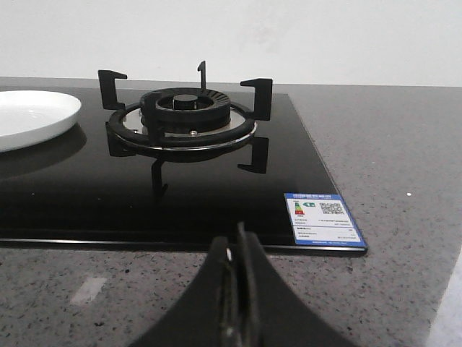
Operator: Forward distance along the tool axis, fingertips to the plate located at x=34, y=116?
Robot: Close to 34.5 cm.
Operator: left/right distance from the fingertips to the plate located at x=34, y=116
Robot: 25.1 cm to the left or so.
